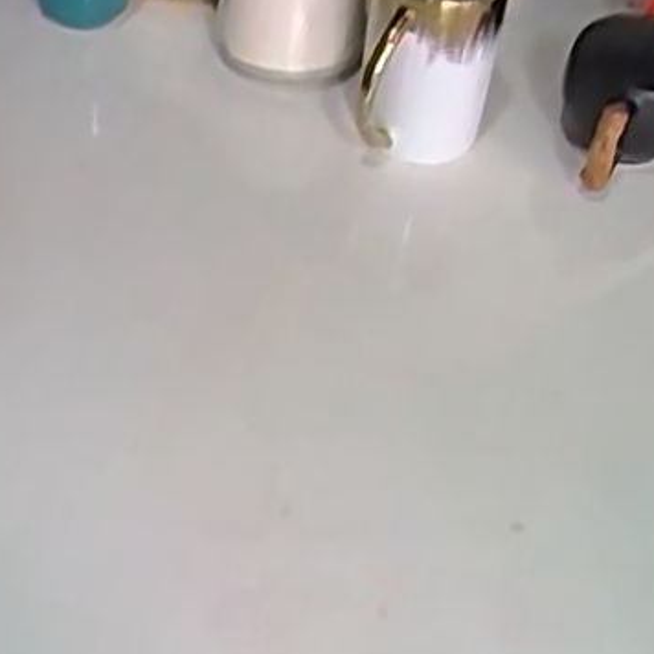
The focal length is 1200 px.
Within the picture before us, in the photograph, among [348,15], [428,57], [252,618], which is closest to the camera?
[252,618]

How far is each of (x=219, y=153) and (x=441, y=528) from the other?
35.3cm

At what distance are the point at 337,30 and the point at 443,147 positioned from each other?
100 mm

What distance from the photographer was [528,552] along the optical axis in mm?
514

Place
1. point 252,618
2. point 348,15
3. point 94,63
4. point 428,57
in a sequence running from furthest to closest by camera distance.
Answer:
point 94,63 > point 348,15 > point 428,57 > point 252,618

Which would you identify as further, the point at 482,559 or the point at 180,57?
the point at 180,57

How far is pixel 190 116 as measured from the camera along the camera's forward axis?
77.3 centimetres

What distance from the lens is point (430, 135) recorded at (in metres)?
0.673

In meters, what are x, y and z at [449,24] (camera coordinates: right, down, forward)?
(0.062, -0.154, 0.623)

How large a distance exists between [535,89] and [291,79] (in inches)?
5.84

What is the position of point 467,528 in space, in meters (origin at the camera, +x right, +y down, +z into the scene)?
(0.060, 0.087, 0.521)

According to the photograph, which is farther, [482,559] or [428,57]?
[428,57]

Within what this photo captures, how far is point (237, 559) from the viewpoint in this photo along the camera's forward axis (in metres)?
0.490

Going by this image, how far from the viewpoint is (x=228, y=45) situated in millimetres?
715

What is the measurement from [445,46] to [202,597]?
0.317 meters

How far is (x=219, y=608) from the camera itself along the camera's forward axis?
468 millimetres

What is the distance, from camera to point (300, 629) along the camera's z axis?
0.469 metres

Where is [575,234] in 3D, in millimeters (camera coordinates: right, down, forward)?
(145, -54, 720)

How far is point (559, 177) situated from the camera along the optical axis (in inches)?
27.95

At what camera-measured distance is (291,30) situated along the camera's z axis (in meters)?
0.691

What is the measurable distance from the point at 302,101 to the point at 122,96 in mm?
143

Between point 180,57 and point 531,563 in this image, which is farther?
point 180,57

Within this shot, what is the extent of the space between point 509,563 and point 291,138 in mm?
331
